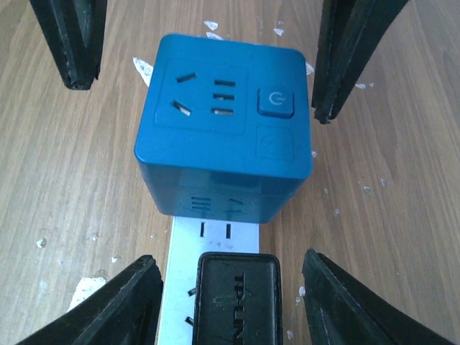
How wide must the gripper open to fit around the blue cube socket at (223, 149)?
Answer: approximately 2 in
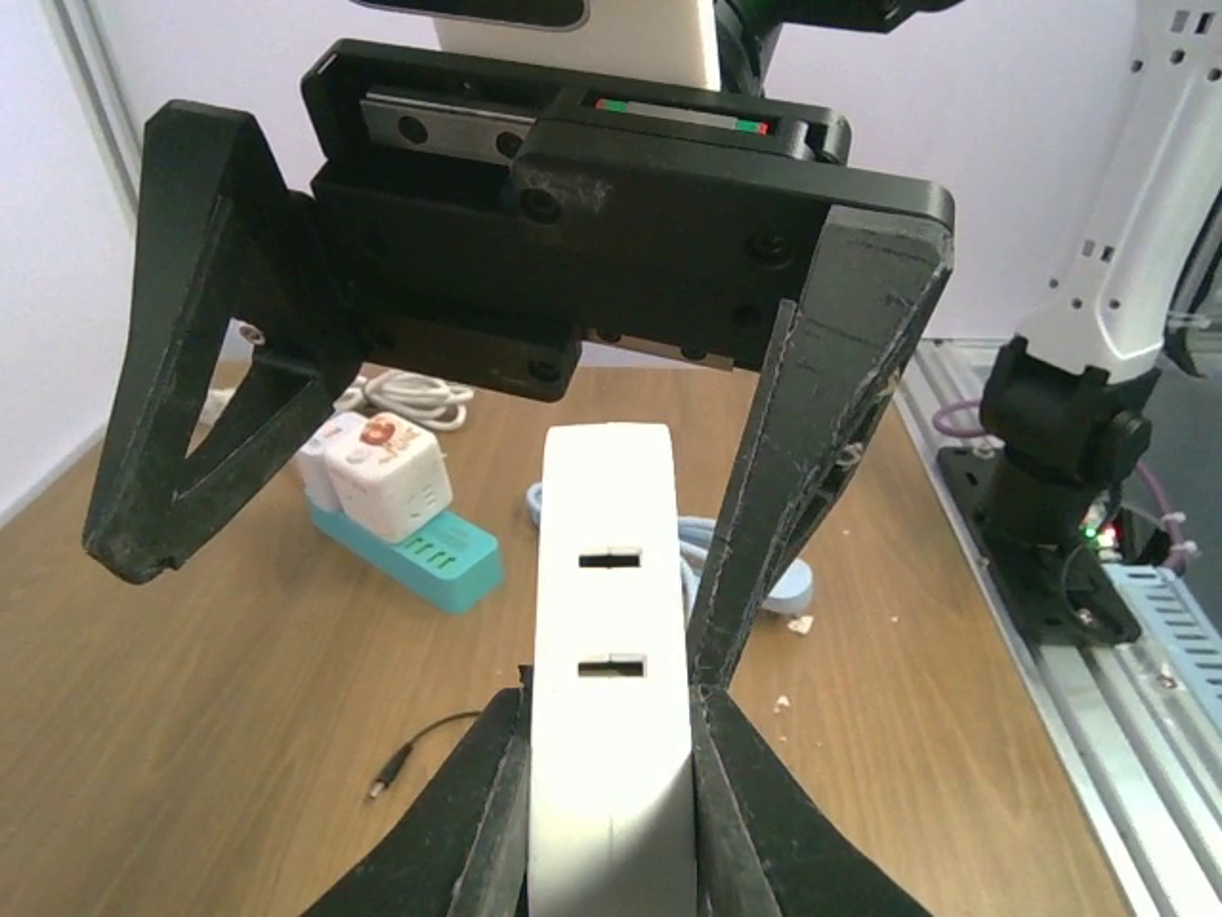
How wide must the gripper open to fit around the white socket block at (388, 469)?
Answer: approximately 3 in
